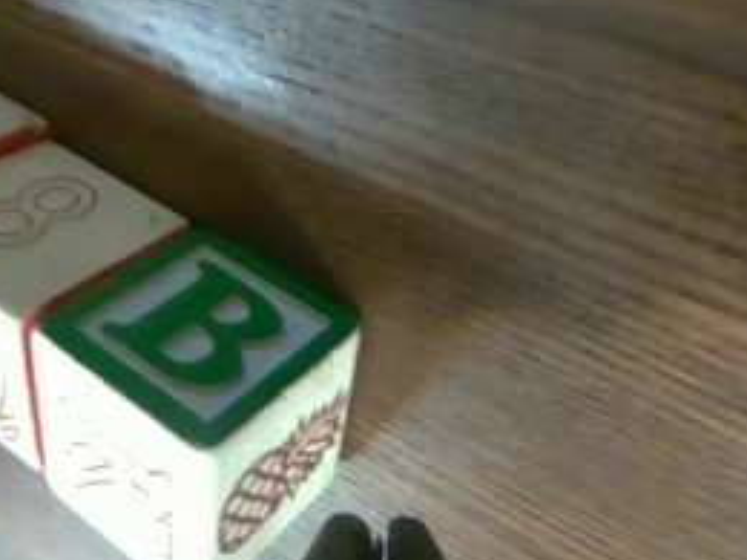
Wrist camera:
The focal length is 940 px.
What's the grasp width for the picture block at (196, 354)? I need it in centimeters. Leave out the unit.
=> 4.0
